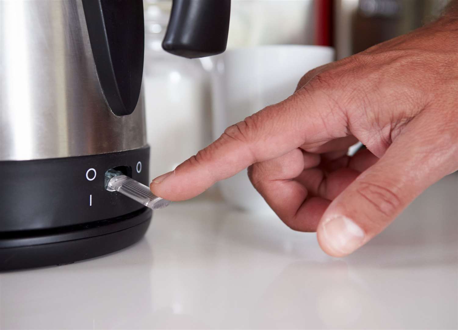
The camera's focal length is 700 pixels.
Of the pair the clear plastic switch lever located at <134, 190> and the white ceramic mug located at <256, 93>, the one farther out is the white ceramic mug.
